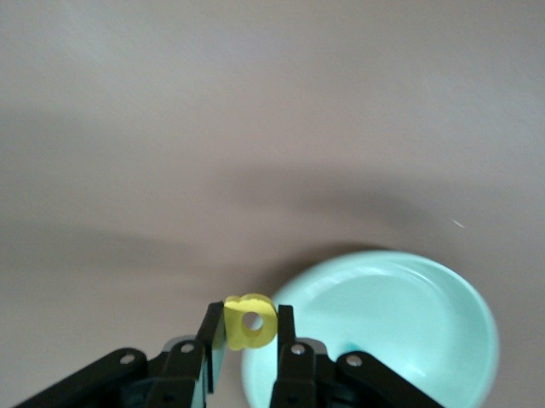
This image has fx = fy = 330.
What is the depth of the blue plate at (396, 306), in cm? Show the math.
True size ≈ 17.1 cm
Edges: (301, 276), (497, 358)
Size in pixels = sqrt((497 - 301)^2 + (358 - 276)^2) = 212 px
Distance = focal length * true size / size in pixels = 330 * 17.1 / 212 = 26.6 cm
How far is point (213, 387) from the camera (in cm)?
13.1
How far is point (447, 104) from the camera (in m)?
0.23
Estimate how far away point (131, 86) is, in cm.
22.2
